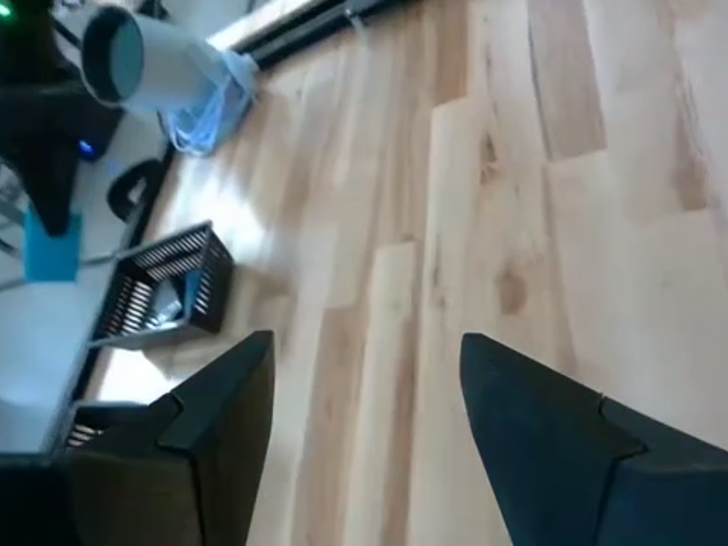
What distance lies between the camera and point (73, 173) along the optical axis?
11.86 inches

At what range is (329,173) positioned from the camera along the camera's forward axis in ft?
1.639

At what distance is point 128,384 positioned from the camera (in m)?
0.510

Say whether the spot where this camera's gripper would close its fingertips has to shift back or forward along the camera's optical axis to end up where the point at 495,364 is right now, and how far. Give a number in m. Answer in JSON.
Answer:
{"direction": "back", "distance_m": 0.021}

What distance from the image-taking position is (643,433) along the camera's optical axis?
0.218 ft

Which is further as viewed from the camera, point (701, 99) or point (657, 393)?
point (701, 99)

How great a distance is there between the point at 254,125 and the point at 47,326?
2566mm

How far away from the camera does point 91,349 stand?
0.556 metres

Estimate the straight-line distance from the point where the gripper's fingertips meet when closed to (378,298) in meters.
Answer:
0.280

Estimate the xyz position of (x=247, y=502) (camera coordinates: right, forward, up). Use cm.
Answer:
(-2.1, 8.5, -4.1)

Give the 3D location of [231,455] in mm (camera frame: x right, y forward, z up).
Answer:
(-20, 73, -28)

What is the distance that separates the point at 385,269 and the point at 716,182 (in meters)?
0.217

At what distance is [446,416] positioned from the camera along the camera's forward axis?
317 millimetres

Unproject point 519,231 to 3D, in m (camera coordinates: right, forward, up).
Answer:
(0.108, 0.355, 0.029)

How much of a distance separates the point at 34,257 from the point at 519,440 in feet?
1.144

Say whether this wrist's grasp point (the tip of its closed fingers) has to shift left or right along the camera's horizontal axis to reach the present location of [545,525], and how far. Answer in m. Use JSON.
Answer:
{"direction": "right", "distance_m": 0.027}

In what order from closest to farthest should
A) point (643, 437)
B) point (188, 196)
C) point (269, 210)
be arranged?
point (643, 437) → point (269, 210) → point (188, 196)

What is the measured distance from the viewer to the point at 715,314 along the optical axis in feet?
0.891

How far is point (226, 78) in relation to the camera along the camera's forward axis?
616 mm

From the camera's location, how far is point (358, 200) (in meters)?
0.457

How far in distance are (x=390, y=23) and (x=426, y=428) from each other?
0.465 metres

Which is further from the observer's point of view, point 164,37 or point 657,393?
point 164,37

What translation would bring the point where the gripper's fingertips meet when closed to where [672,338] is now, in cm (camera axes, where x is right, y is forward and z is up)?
(16.4, 16.6, -1.5)

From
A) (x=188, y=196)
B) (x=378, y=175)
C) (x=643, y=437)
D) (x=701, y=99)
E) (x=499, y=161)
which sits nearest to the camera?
(x=643, y=437)

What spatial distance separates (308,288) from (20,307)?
3.243 m

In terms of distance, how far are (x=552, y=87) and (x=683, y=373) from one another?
24.2 cm

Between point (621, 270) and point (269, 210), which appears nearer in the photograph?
point (621, 270)
